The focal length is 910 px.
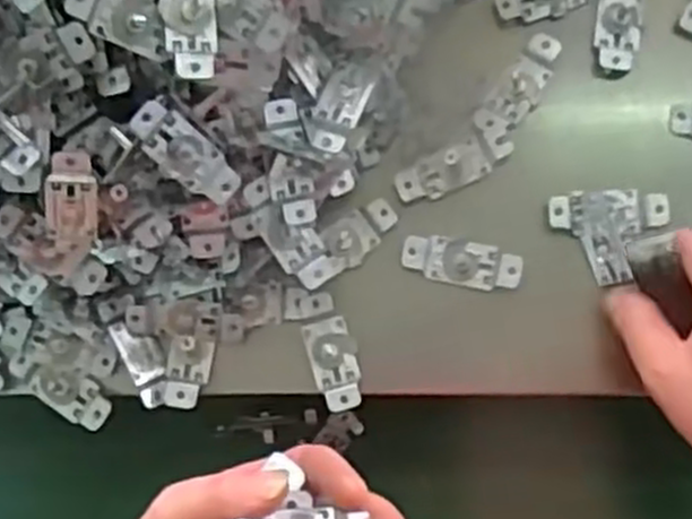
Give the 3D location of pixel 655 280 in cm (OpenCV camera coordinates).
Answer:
(15.7, 1.1, 47.1)

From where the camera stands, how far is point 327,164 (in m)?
0.47

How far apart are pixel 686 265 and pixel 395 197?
15.8 centimetres

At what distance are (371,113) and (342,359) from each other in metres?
0.14

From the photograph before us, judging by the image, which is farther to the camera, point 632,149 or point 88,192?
point 632,149

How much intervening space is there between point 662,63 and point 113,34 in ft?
1.00

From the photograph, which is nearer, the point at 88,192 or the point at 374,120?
the point at 88,192

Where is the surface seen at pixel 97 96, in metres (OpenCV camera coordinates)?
(-0.126, -0.083, 0.453)

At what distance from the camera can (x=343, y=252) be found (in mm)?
517

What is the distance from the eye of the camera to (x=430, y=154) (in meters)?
0.52

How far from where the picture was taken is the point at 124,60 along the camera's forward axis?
44.7 centimetres

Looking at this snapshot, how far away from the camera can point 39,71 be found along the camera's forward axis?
1.375 ft

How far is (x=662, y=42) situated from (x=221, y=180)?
0.26 metres

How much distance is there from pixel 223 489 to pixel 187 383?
5.70 inches

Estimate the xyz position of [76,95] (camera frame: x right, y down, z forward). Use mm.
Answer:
(-137, -83, 453)

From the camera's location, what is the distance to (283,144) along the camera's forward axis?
464 mm

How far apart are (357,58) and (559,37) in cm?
12.0

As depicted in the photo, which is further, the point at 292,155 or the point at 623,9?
the point at 623,9

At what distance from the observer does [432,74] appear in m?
0.53

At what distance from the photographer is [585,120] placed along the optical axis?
0.51 m

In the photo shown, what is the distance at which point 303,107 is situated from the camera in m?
0.49
